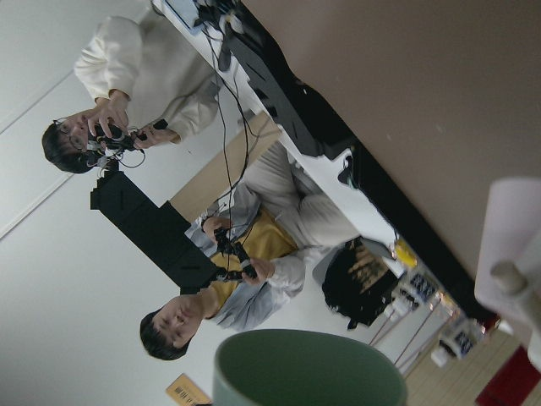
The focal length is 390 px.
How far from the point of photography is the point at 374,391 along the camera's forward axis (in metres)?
0.181

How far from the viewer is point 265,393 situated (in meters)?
0.188

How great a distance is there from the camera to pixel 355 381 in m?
0.189

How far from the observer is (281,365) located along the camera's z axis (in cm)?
19.7
